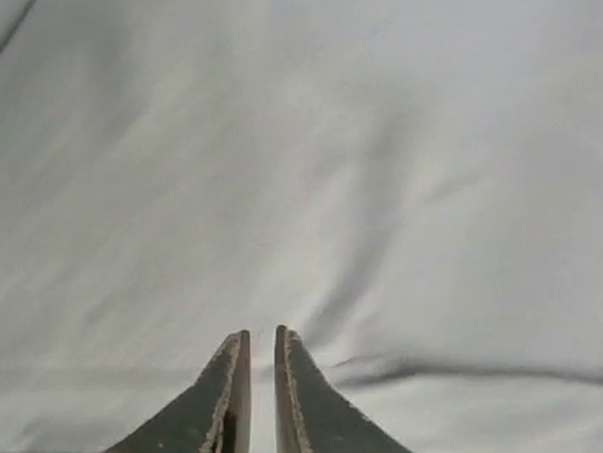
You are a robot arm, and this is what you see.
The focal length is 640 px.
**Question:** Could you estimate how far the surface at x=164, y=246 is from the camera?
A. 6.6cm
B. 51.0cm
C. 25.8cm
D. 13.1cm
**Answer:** C.

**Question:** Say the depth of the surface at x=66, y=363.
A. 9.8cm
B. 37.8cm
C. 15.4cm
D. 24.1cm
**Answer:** D.

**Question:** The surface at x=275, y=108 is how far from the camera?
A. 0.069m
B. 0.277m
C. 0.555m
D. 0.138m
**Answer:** B.

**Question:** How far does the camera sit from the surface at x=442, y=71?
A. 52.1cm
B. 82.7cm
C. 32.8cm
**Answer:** C.

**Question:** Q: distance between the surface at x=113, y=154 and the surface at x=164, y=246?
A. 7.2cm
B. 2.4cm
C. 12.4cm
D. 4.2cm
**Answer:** D.

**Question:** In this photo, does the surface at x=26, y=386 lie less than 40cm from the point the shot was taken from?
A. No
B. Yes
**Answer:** B.

